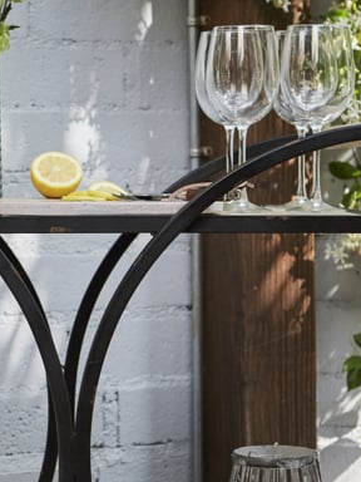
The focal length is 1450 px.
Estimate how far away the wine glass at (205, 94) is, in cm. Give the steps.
Endpoints: (200, 34), (230, 169)
Real size ≈ 18.1 cm
Size in the image = √((230 − 200)² + (169 − 34)²) = 138 px
Depth = focal length × real size / size in the image = 1450 × 18.1 / 138 = 190.2 cm
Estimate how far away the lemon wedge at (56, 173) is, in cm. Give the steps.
Endpoints: (29, 175), (83, 175)
Real size ≈ 7.4 cm
Size in the image = 83 − 29 = 54 px
Depth = focal length × real size / size in the image = 1450 × 7.4 / 54 = 198.7 cm
